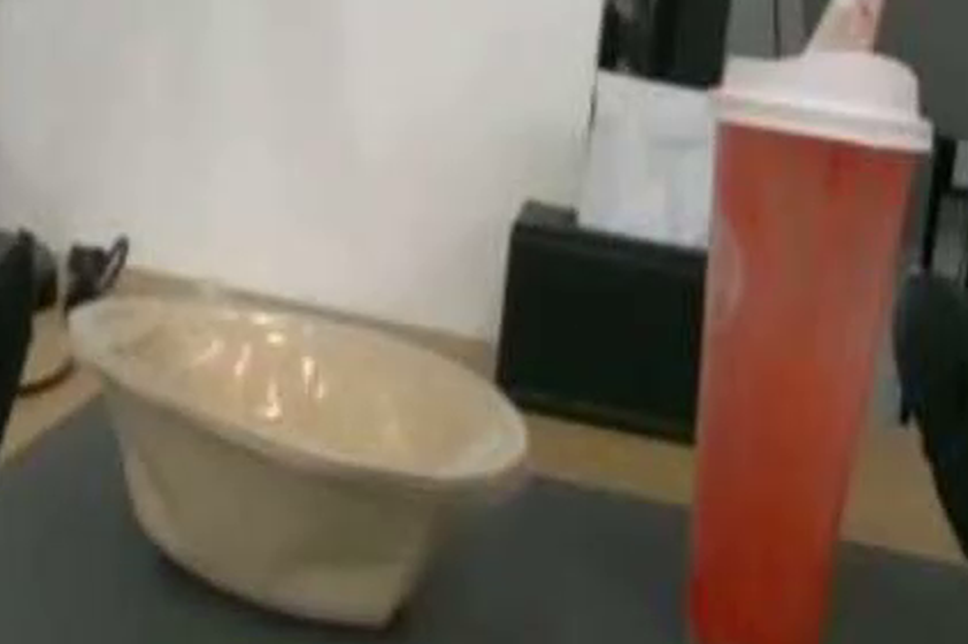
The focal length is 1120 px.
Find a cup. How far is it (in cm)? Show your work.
Location: (817, 129)
Endpoints: (702, 355), (875, 363)
Span in the image = √((875 - 702)² + (363 - 355)²) = 173 px
Physical span ≈ 6.6 cm
Depth = focal length × physical span / span in the image = 1120 × 6.6 / 173 = 42.7 cm
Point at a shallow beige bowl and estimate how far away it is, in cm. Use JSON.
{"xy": [304, 451], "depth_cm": 40.5}
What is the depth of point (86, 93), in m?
0.972
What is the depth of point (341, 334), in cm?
54.3
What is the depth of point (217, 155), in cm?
95.2
